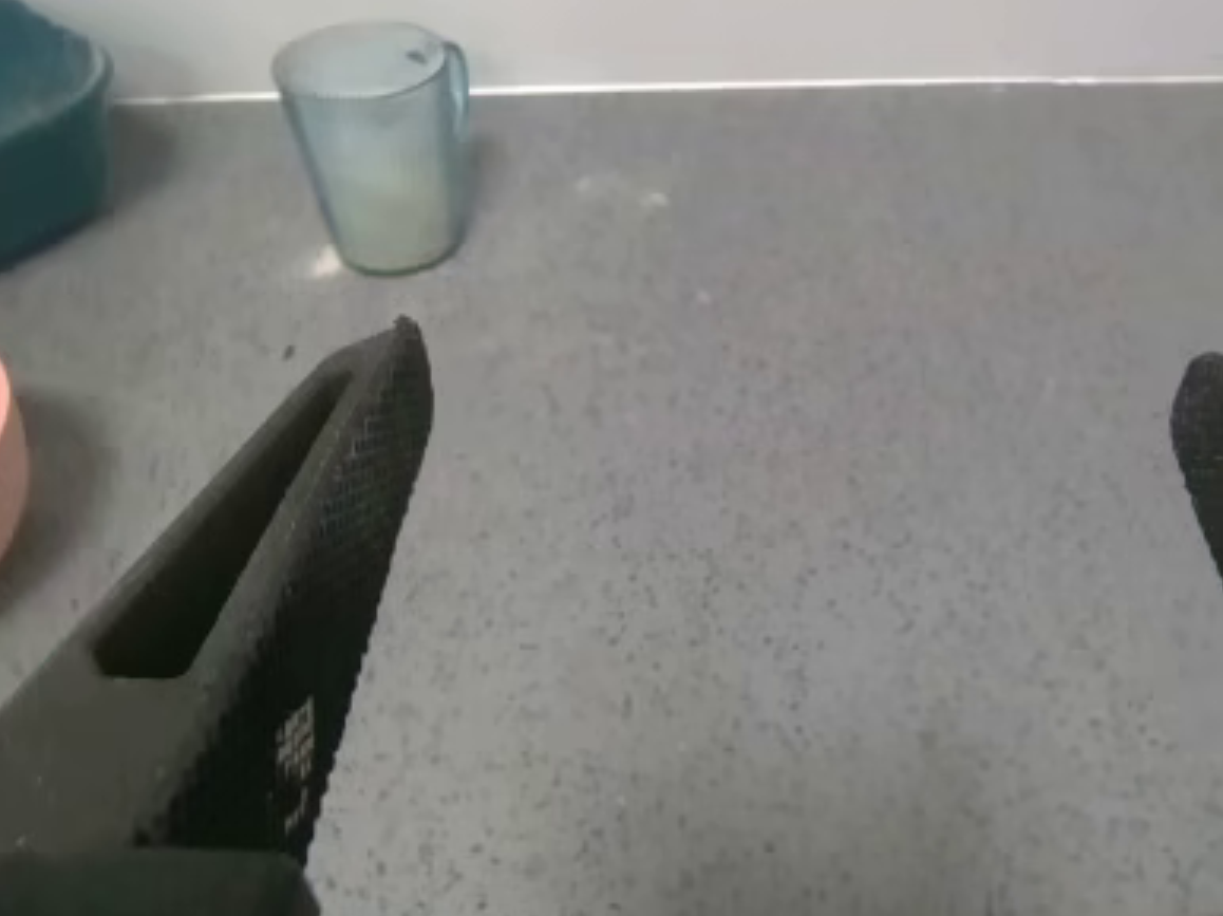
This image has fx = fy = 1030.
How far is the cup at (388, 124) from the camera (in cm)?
51.9
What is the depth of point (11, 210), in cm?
51.8
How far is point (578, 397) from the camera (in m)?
0.496
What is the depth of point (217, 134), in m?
0.650
